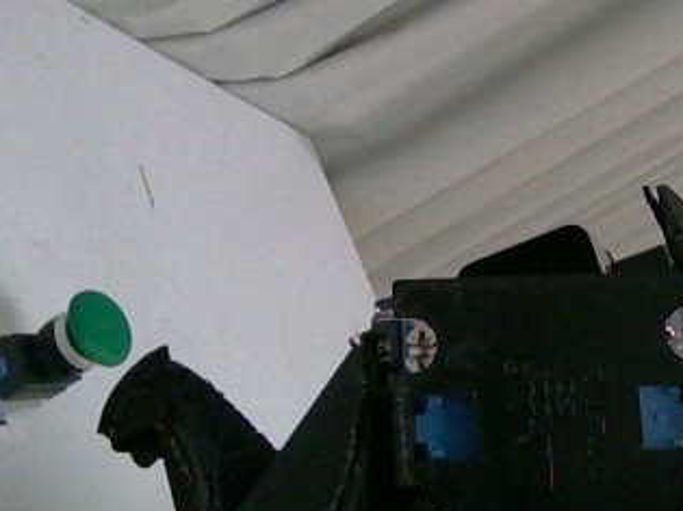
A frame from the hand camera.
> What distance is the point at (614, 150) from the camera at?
The point at (614, 150) sits about 122.6cm away.
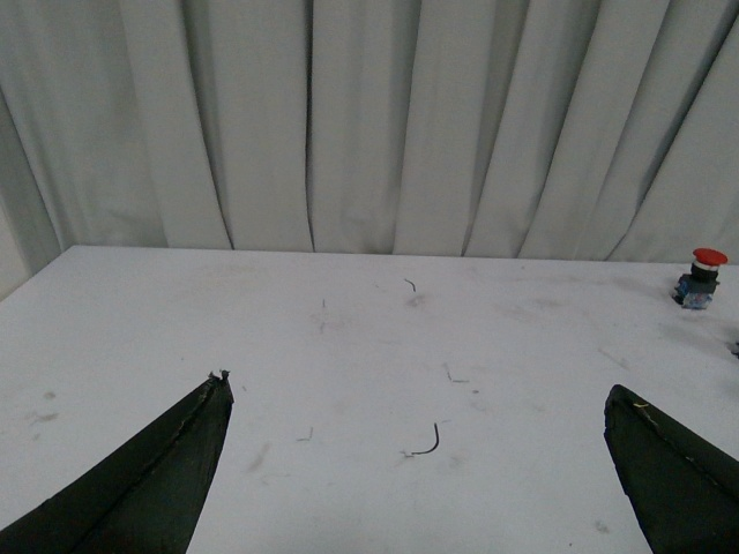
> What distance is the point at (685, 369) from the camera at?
The point at (685, 369) sits about 50.1cm away.
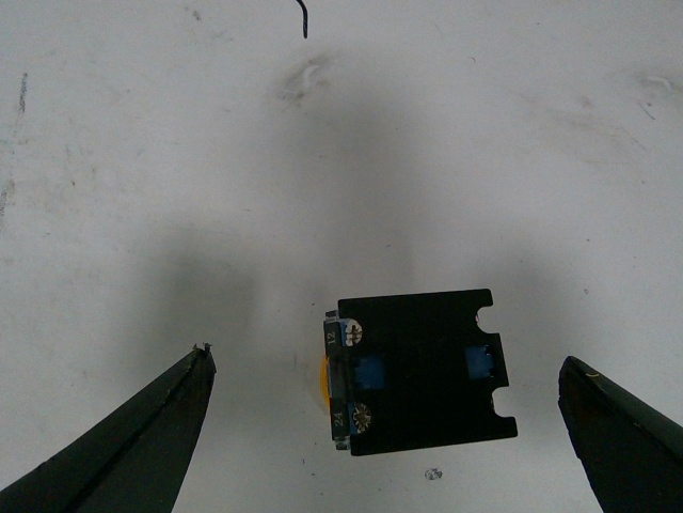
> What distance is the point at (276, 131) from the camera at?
The point at (276, 131) sits about 18.2cm away.
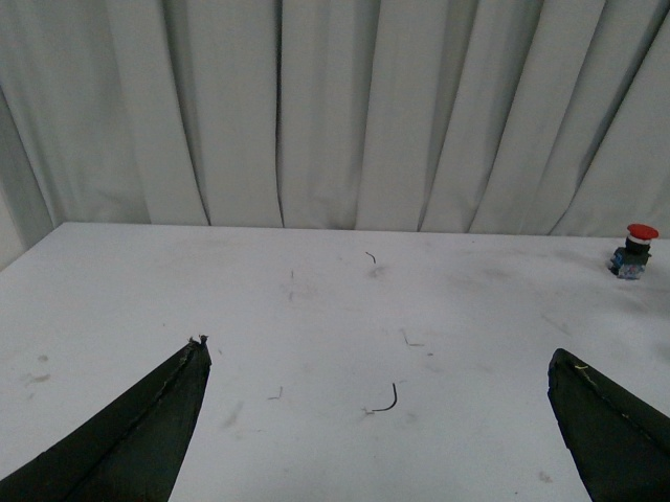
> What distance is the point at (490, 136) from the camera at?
The point at (490, 136) sits about 60.2cm away.
